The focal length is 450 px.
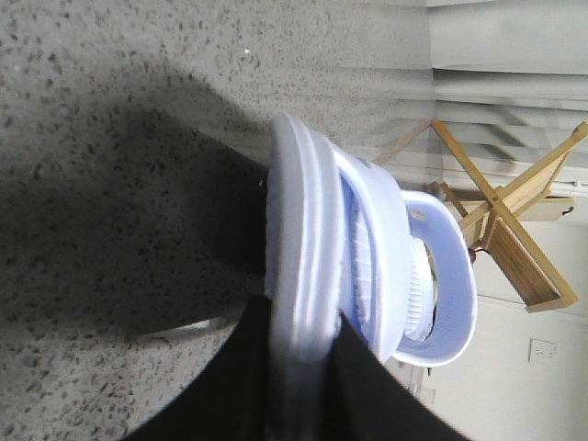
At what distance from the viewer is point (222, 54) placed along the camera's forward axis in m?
0.186

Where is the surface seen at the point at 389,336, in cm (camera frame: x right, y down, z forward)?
(2.9, 4.1, 13.9)

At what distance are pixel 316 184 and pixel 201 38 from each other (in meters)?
0.098

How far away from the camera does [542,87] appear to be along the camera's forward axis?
0.841 metres

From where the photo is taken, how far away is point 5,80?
10.5cm

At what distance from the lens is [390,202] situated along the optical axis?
0.149 meters

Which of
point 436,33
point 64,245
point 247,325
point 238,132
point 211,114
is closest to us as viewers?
point 247,325

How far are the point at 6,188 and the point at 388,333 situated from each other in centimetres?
11.0

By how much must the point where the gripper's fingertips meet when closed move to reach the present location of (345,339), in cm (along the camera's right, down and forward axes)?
(1.1, -0.5, -2.5)

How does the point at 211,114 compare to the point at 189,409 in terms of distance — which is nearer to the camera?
the point at 189,409

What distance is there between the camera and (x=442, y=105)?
1007 mm

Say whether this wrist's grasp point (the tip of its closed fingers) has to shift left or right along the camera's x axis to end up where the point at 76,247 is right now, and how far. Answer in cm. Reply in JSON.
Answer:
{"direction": "left", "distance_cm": 6.2}

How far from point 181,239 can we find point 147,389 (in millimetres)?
57

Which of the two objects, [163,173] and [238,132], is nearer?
[163,173]

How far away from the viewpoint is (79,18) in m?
0.121

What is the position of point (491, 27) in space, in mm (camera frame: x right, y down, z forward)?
(291, -260, 677)

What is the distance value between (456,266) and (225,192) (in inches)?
4.99

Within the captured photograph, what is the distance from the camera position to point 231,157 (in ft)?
0.669

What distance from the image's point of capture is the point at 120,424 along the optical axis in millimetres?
160

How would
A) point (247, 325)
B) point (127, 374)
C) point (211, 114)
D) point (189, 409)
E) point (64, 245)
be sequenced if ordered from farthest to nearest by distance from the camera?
point (211, 114)
point (127, 374)
point (64, 245)
point (247, 325)
point (189, 409)

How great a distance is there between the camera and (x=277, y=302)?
0.299ft

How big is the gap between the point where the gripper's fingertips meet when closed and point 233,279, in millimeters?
110

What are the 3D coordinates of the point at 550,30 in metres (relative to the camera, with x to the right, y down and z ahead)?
(0.369, -0.247, 0.658)

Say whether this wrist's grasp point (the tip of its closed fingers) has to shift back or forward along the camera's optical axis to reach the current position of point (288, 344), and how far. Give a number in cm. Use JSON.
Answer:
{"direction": "back", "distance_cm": 3.0}

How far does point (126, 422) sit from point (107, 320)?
4.3 centimetres

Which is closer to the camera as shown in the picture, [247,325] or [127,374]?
[247,325]

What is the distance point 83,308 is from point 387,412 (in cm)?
10.3
